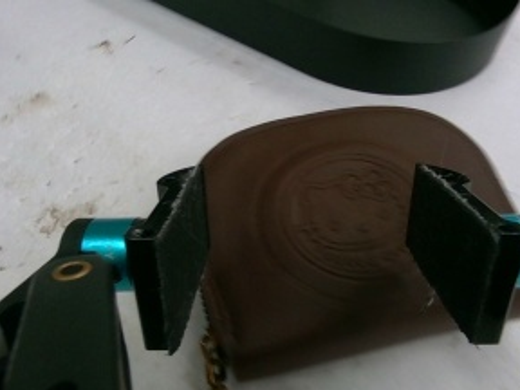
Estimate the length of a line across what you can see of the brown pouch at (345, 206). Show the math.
Actual span ~ 8.3 cm
Opposite edges: (322, 111), (380, 345)
Apparent span = sqrt((380 - 322)**2 + (345 - 111)**2) = 241 px
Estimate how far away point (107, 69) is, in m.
0.203
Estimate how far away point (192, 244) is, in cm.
9.0
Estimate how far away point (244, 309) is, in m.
0.104
